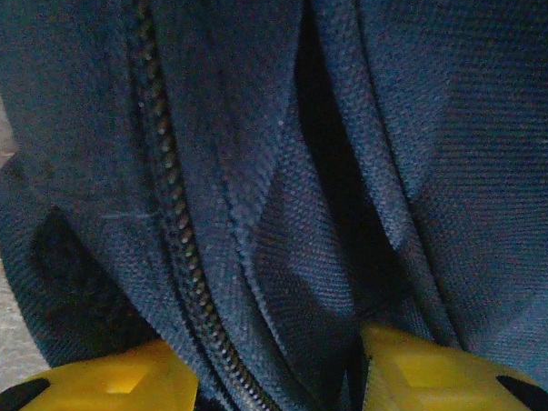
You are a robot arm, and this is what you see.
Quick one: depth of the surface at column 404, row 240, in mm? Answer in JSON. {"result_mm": 74}
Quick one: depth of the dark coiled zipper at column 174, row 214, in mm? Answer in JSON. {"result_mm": 61}
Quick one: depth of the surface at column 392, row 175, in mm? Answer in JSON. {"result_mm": 69}
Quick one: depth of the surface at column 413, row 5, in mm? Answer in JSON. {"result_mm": 60}
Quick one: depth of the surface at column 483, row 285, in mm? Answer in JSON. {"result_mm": 80}
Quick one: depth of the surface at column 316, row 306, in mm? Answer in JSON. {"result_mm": 76}
